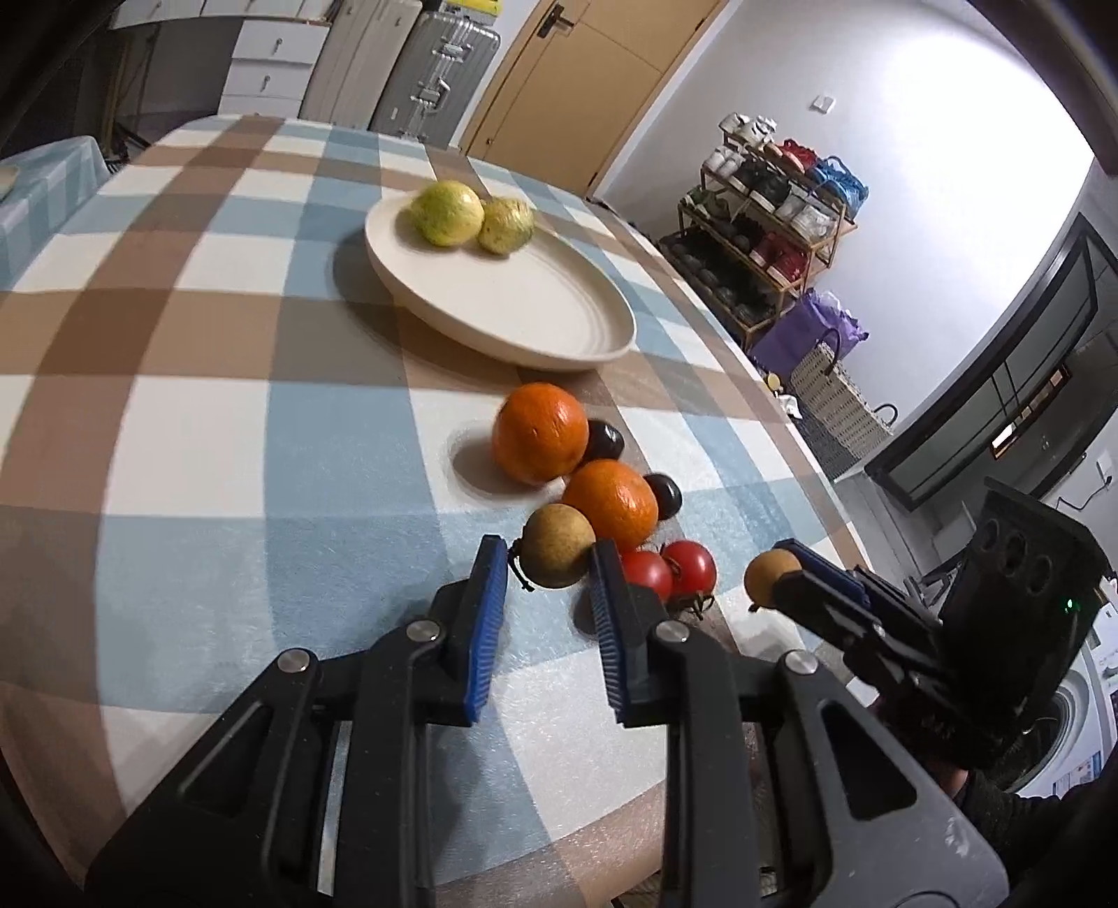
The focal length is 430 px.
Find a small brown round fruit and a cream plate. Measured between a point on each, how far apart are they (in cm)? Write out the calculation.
Small brown round fruit: at (557, 545), depth ≈ 14.0 cm
Cream plate: at (559, 318), depth ≈ 33.5 cm
Offset in the image plane ≈ 13.1 cm
Depth offset = 33.5 - 14.0 = 19.5 cm
Straight-line distance = √(offset in the image plane² + depth offset²) = √(13.1² + 19.5²) = 23.5 cm
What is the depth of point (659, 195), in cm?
238.7
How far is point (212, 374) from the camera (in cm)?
16.3
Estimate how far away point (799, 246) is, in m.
1.540
